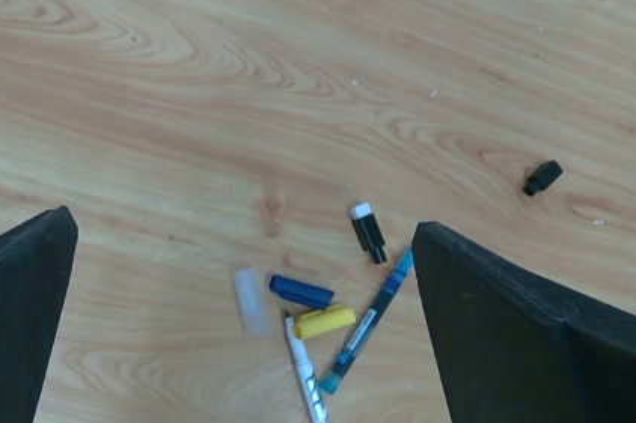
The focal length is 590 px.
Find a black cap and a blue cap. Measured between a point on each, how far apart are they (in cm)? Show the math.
Black cap: pixel (368, 234), depth ≈ 39.3 cm
Blue cap: pixel (300, 289), depth ≈ 37.3 cm
Gap across the image ≈ 5.7 cm
Depth gap = 39.3 - 37.3 = 2.0 cm
Distance = √(gap across the image² + depth gap²) = √(5.7² + 2.0²) = 6.0 cm
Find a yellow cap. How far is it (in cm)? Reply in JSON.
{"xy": [324, 322], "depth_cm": 37.0}
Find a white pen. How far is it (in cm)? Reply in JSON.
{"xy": [308, 377], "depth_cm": 36.4}
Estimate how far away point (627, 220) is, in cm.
46.1
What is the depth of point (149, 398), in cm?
34.5
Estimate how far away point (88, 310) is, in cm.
34.8
